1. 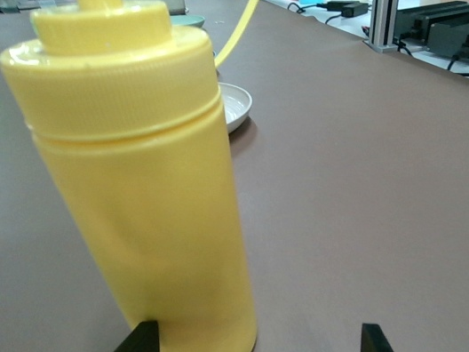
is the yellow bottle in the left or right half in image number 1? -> Left.
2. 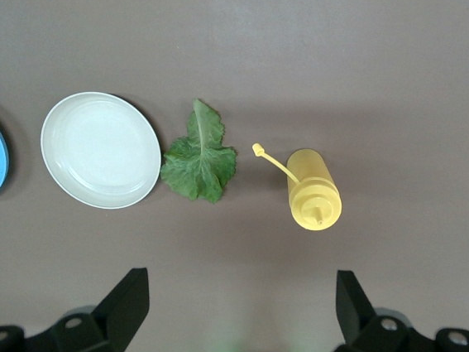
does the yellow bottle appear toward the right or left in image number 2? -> Right.
